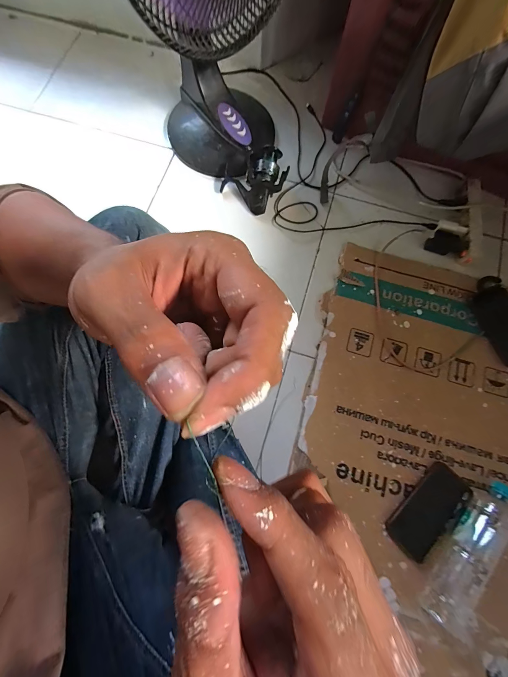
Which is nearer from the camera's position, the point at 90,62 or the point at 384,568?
the point at 384,568

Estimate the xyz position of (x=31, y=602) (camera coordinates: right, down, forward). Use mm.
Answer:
(-197, 234, 244)

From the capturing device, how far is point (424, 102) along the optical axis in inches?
16.39

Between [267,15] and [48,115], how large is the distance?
23.84 inches

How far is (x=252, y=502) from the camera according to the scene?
86mm

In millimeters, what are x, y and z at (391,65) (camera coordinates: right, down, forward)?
(272, -539, 546)

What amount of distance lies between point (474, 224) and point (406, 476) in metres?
0.542

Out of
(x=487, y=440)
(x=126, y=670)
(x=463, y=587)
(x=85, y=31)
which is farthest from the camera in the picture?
(x=85, y=31)

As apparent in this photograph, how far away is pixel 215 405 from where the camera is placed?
0.264 feet

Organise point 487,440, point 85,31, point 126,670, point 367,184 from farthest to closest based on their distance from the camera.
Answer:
point 85,31, point 367,184, point 487,440, point 126,670

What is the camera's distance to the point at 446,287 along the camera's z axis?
597mm

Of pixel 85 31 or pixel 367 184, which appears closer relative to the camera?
pixel 367 184

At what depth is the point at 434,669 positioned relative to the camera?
1.407ft

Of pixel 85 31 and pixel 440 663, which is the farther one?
pixel 85 31

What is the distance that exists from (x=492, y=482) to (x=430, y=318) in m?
0.319

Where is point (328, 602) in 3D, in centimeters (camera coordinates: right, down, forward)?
(2.1, 7.4, 7.7)

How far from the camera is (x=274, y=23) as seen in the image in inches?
27.35

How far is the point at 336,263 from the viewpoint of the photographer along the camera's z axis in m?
0.608

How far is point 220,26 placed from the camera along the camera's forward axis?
47.0 centimetres

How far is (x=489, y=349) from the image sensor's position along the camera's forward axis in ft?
1.861

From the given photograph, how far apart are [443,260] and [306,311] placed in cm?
33.7

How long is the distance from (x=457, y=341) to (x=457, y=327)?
31 mm

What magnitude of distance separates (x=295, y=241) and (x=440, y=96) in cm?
31.3
